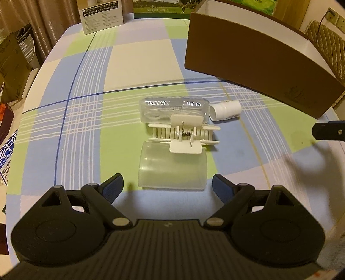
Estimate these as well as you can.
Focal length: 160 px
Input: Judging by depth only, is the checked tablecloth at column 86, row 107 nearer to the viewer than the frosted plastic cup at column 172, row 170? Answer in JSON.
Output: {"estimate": false}
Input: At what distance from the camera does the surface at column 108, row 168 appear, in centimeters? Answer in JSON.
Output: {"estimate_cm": 19.1}
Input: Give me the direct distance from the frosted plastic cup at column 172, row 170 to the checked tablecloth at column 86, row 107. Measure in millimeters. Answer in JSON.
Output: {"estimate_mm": 177}
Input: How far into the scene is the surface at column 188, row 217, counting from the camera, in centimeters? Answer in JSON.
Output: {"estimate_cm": 16.4}
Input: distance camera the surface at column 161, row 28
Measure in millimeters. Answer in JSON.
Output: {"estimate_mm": 391}
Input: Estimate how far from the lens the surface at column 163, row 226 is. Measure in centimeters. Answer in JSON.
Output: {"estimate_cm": 5.8}
